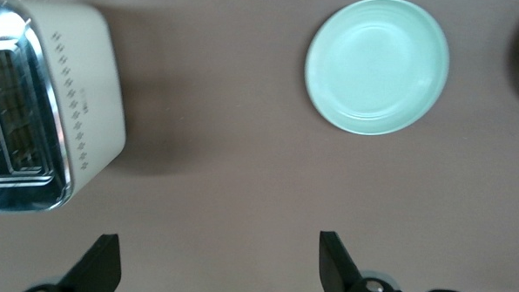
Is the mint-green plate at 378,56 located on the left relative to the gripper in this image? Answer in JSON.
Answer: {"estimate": false}
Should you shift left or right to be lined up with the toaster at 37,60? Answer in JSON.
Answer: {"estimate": "left"}
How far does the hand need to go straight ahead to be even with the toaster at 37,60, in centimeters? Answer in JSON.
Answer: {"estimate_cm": 19.7}
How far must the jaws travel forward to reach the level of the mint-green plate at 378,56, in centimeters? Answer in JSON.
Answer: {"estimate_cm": 34.6}
